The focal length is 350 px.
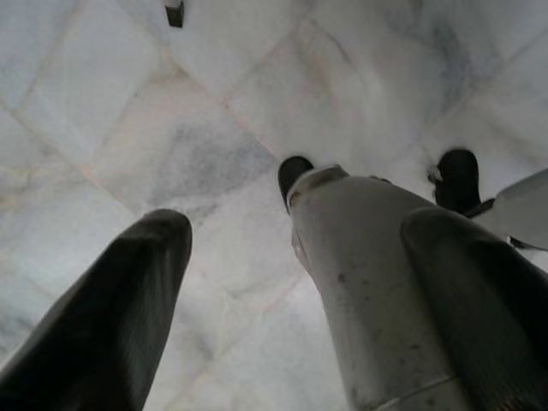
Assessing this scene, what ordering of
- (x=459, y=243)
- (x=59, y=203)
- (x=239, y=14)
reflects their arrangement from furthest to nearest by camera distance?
1. (x=59, y=203)
2. (x=239, y=14)
3. (x=459, y=243)

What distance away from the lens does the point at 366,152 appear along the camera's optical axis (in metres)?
0.591

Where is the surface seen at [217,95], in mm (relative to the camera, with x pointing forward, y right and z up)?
(574, -99, 183)

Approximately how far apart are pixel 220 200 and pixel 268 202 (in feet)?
0.275

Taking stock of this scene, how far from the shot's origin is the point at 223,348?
66.5 centimetres

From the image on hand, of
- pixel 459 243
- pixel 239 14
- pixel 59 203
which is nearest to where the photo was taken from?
pixel 459 243

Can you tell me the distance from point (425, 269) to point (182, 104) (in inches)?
22.07

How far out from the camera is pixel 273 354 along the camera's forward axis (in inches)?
26.26

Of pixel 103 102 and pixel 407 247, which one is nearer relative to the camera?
pixel 407 247

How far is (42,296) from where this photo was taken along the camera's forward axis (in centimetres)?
64.7

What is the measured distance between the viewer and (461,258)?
0.073 m

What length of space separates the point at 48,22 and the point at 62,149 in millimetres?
201

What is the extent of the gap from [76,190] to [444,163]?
2.101 feet

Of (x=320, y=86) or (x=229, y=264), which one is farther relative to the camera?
(x=229, y=264)

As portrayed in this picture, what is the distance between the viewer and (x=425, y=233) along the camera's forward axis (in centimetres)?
8.6

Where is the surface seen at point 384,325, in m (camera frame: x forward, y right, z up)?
(0.097, 0.030, -0.034)

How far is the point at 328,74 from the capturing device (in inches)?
22.33

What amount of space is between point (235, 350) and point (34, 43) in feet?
2.087

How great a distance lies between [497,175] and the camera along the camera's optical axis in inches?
23.59

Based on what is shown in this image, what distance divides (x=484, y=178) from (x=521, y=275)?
24.58 inches

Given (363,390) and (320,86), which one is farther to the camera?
(320,86)

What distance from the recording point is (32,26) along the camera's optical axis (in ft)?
1.818

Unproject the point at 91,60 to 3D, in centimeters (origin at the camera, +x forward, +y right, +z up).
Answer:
(56.4, -30.4, 23.9)
